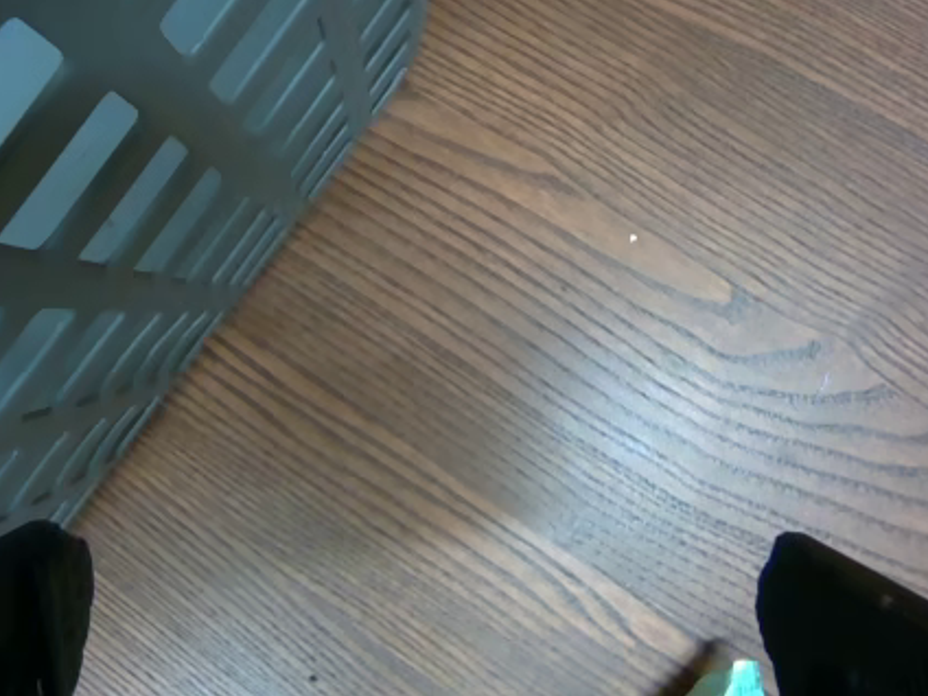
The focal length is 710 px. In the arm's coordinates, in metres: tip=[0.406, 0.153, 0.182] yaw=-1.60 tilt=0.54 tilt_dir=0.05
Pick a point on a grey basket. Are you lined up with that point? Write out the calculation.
Grey basket: pixel (47, 103)
Going straight down, the gripper lands at: (436, 438)
Offset right in the picture ≈ -0.051 m
Offset up in the picture ≈ 0.063 m
Picture right, in the arm's axes = (cos(yaw), sin(yaw)) = (cos(-1.60), sin(-1.60)) = (-0.029, -1.000)
Picture up, in the arm's axes = (-sin(yaw), cos(yaw)) = (1.000, -0.029)
Move = offset right · picture right + offset up · picture up = -0.051 · (-0.029, -1.000) + 0.063 · (1.000, -0.029) = (0.064, 0.049) m
New position = tip + move = (0.406, 0.153) + (0.064, 0.049) = (0.470, 0.202) m
Distance to move = √(0.064² + 0.049²) = 0.081 m
Lined up (within 0.02 m)? 0.081 ≥ 0.02, so no
